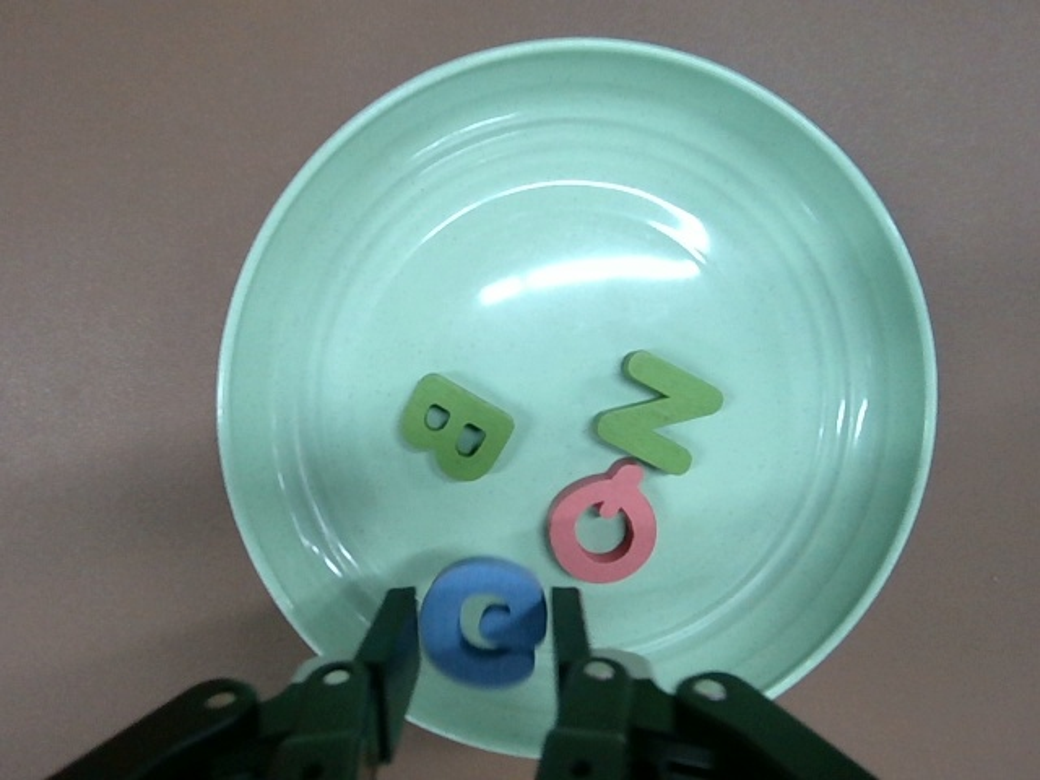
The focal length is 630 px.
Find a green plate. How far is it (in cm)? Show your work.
Position in the image: (546, 210)
Edge pixels: (228, 322), (935, 394)
Apparent size = sqrt((935 - 228)**2 + (394 - 322)**2) = 711 px
Actual size ~ 19.3 cm
Distance = focal length * actual size / apparent size = 630 * 19.3 / 711 = 17.1 cm
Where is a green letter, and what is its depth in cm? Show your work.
Position in the image: (688, 397)
Edge pixels: (634, 456), (679, 370)
Apparent size = sqrt((679 - 634)**2 + (456 - 370)**2) = 97 px
Actual size ~ 2.9 cm
Distance = focal length * actual size / apparent size = 630 * 2.9 / 97 = 18.8 cm
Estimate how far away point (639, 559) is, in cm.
18.9
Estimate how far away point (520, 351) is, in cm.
18.8
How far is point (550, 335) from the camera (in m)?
0.188
